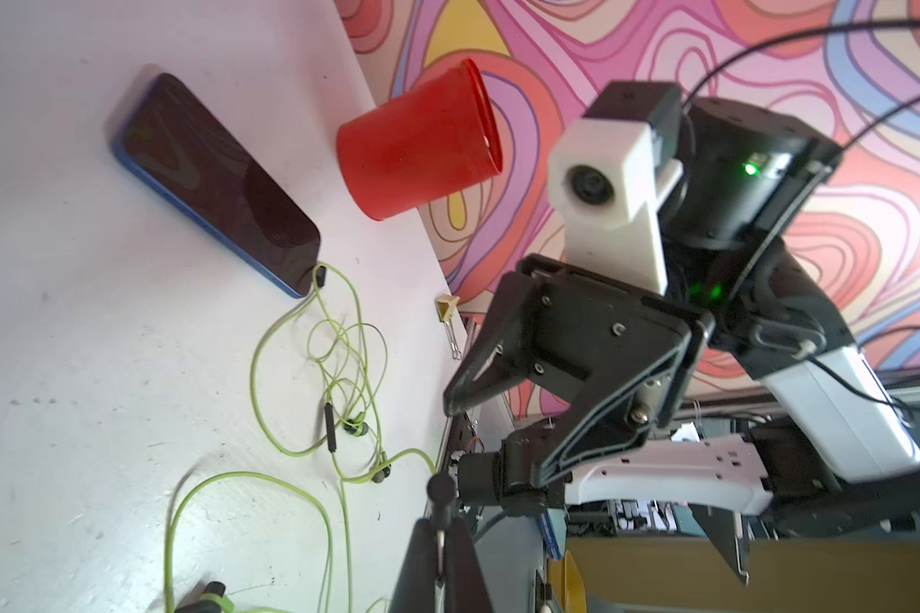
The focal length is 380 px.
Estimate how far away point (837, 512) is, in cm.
34.1
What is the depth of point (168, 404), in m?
0.202
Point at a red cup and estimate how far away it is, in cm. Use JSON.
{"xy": [420, 158], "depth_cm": 37.3}
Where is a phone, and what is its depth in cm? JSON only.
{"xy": [216, 185], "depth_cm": 24.9}
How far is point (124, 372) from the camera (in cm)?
18.6
